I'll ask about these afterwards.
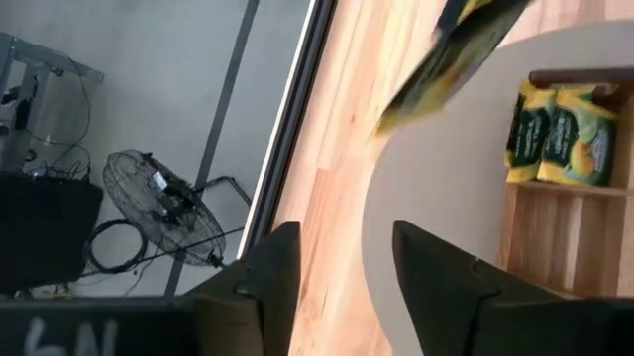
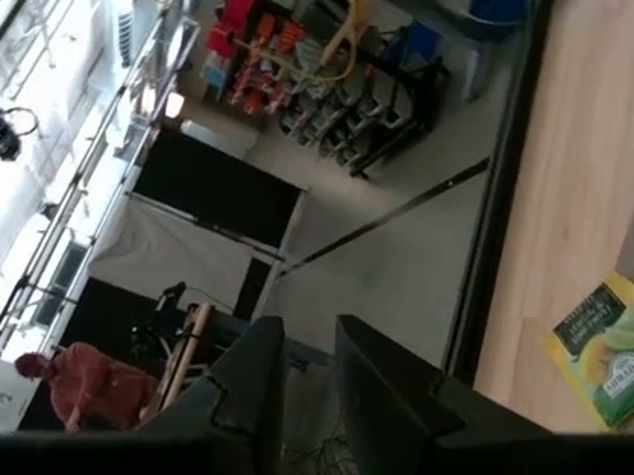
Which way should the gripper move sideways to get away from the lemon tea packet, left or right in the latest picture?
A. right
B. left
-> B
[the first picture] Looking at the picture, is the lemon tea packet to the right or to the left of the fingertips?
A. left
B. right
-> B
